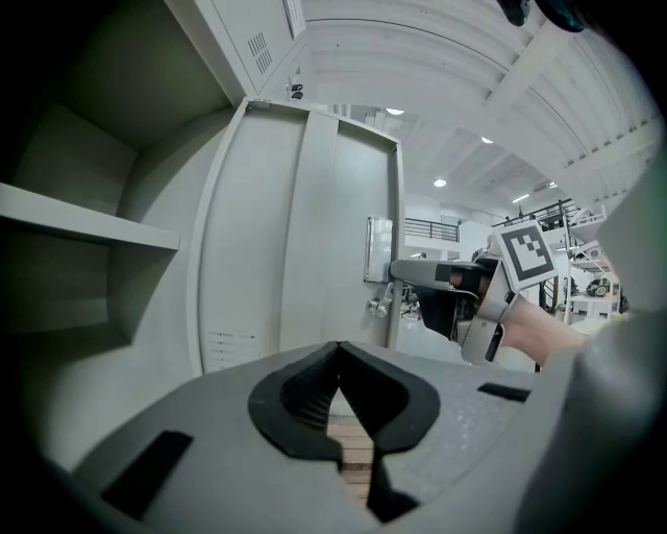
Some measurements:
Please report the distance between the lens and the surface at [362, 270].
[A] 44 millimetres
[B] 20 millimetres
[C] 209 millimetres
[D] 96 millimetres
C
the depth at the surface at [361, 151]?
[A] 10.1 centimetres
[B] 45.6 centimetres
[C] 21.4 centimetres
C
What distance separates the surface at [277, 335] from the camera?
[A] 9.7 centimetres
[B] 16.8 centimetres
B
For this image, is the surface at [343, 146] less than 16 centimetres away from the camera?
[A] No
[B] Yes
A
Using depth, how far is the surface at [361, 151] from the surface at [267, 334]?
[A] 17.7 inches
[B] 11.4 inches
B
